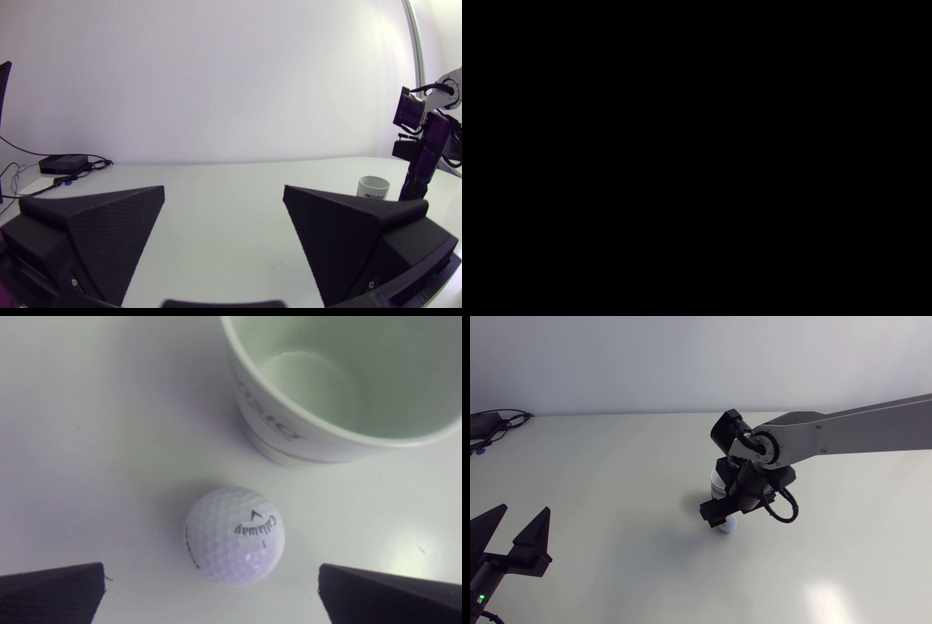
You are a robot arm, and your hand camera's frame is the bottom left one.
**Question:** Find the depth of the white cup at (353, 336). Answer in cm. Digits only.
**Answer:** 14.2

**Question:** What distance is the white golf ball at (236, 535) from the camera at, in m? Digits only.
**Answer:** 0.131

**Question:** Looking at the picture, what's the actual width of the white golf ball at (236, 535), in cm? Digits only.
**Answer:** 4.0

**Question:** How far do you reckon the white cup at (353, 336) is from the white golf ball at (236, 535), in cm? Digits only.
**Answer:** 10.2

